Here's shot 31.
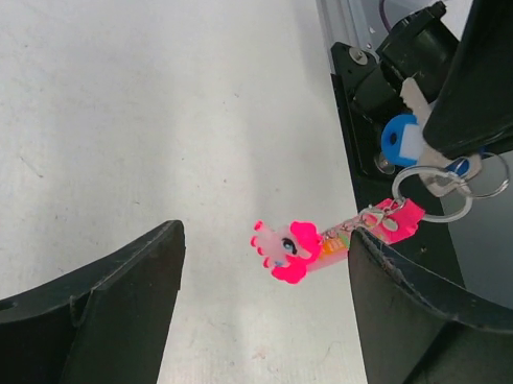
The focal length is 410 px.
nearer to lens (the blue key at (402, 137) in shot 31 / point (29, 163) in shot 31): The blue key at (402, 137) in shot 31.
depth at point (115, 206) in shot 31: 31 cm.
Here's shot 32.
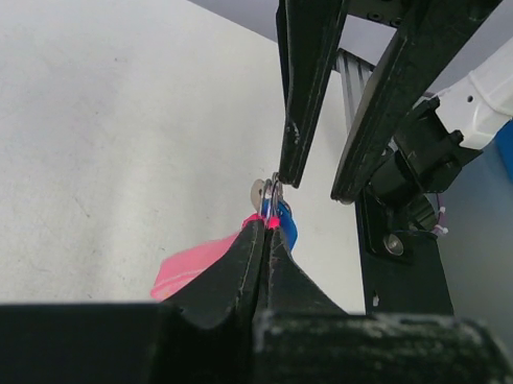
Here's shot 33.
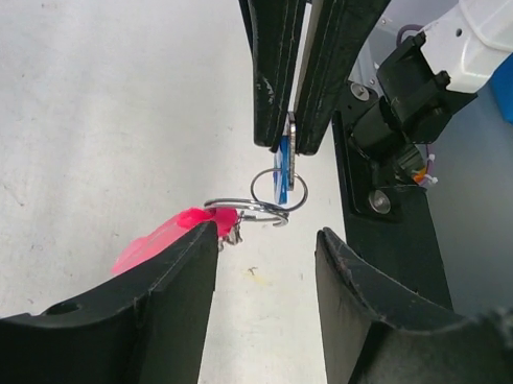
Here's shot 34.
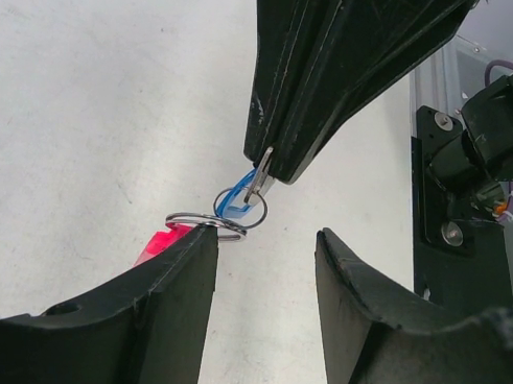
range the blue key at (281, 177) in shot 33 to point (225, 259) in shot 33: 22 cm.
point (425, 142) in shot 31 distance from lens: 14 cm.
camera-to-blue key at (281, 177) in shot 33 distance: 14 cm.
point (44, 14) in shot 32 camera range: 46 cm.
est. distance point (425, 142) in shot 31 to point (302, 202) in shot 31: 25 cm.
